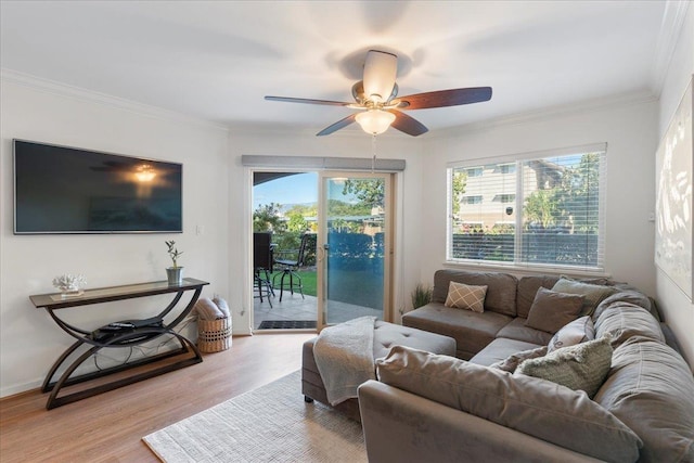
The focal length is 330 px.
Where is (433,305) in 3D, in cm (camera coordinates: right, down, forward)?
(93, 79, 352)

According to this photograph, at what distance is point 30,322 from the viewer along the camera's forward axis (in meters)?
2.64

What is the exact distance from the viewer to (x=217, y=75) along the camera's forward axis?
2.56m

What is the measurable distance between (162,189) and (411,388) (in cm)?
320

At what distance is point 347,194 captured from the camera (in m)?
4.19

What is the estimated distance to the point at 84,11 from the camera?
1.78 metres

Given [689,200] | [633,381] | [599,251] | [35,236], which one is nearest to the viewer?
[633,381]

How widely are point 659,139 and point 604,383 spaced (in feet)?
8.17

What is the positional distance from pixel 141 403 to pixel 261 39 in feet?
9.03

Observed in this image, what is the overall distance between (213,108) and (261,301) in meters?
3.32

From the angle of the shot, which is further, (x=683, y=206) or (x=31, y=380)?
(x=31, y=380)

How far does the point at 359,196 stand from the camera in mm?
4207

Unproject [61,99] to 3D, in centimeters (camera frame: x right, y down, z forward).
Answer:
(-241, -112, 276)

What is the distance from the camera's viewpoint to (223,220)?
3.96 meters

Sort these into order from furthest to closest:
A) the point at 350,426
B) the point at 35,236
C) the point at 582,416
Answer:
the point at 35,236 → the point at 350,426 → the point at 582,416

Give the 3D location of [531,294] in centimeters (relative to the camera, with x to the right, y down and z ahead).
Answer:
(177, 60, 314)

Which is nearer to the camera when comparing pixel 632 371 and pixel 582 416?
pixel 582 416

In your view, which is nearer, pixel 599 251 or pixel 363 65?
pixel 363 65

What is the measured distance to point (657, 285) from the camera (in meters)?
2.74

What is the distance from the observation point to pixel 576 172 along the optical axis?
325cm

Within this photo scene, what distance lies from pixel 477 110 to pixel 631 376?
2.77 m

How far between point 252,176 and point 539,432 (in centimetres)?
377

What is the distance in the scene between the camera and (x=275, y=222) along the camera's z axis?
5.93m
